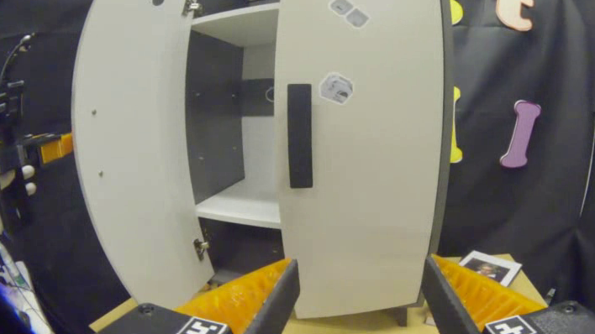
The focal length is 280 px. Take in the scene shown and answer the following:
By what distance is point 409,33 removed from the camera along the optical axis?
0.324 metres

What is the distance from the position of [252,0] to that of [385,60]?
557 millimetres

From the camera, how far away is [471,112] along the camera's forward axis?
784mm

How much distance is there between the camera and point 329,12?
317mm

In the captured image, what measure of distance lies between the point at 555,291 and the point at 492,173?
33.77 inches

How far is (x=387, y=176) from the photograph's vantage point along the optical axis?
379 millimetres

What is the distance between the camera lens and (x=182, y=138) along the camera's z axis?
512mm

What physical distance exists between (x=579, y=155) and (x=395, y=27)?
1.001m

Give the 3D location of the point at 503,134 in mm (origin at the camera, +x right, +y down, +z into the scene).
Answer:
(735, -131, 754)

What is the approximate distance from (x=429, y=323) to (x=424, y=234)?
12.37 inches

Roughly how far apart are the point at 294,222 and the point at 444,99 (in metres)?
0.311

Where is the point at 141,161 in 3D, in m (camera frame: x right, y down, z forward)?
(-0.272, -0.008, 0.406)

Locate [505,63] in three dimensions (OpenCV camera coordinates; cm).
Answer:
(72.8, -43.2, 68.3)

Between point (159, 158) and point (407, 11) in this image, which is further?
point (159, 158)

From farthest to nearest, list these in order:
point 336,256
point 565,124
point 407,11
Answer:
point 565,124 → point 336,256 → point 407,11

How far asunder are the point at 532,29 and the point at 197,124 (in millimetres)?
1185

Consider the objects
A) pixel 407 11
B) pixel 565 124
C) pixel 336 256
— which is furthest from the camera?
pixel 565 124

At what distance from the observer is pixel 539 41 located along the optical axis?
1.926ft

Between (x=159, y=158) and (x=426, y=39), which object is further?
(x=159, y=158)

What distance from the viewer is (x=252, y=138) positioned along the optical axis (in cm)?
75.3

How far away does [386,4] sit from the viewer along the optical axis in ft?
1.023

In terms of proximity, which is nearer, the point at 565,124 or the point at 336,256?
the point at 336,256

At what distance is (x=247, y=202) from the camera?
609 millimetres
